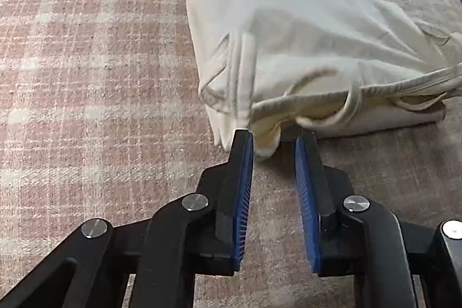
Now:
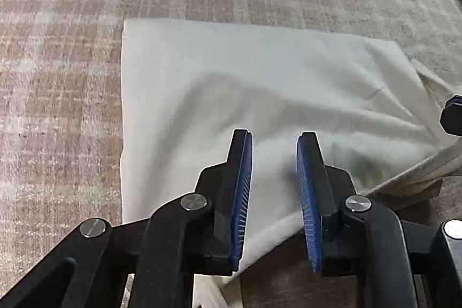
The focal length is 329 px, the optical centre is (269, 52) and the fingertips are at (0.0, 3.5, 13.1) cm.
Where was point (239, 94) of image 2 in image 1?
[289, 23]
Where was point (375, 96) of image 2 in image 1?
[385, 36]
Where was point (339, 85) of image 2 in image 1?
[357, 29]
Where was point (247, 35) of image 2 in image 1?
out of view
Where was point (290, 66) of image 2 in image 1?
[319, 14]
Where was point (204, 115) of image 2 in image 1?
[263, 38]
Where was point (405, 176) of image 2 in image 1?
[412, 82]
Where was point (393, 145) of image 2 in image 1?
[402, 69]
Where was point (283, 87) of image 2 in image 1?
[316, 23]
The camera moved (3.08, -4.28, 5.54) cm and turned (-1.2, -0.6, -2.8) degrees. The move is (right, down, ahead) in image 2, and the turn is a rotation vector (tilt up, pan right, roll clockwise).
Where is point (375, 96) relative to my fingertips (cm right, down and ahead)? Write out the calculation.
Same point in image 1: (385, 36)
Lens distortion: small
Without the rotation = (385, 36) rotated by (1.2, 0.6, 2.8) degrees = (390, 35)
Parallax in y = 35 - 96 = -61 px
Pixels from centre = 35 - 52 = -17 px
Depth = (focal length * move down - pixels from centre * move ahead) / parallax = (329 * (-4.28) - (-17) * 5.54) / (-61) = (-1408.12 - (-94.18)) / (-61) = -1313.94 / (-61) = 21.5 cm
Right of the camera ~ 7.3 cm
Down from the camera ~ 3.0 cm
Offset = (right, down, depth) - fingertips = (7.3, 3.0, 21.5) - (0.0, 3.5, 13.1) = (7.3, -0.5, 8.4) cm
If I closed now, would that point be between the fingertips? no
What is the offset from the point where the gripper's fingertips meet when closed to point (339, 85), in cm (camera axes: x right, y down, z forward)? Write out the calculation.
Same point in image 1: (357, 29)
Lens distortion: small
Without the rotation = (357, 29) rotated by (1.2, 0.6, 2.8) degrees = (362, 26)
Parallax in y = 26 - 85 = -59 px
Pixels from centre = 26 - 52 = -26 px
Depth = (focal length * move down - pixels from centre * move ahead) / parallax = (329 * (-4.28) - (-26) * 5.54) / (-59) = (-1408.12 - (-144.04)) / (-59) = -1264.08 / (-59) = 21.4 cm
Right of the camera = (x - centre x) * depth / focal length = (339 - 269) * 21.4 / 329 = 4.6 cm
Down from the camera = (y - centre y) * depth / focal length = (85 - 52) * 21.4 / 329 = 2.1 cm
Offset = (right, down, depth) - fingertips = (4.6, 2.1, 21.4) - (0.0, 3.5, 13.1) = (4.6, -1.4, 8.3) cm
If I closed now, would that point be between the fingertips? no
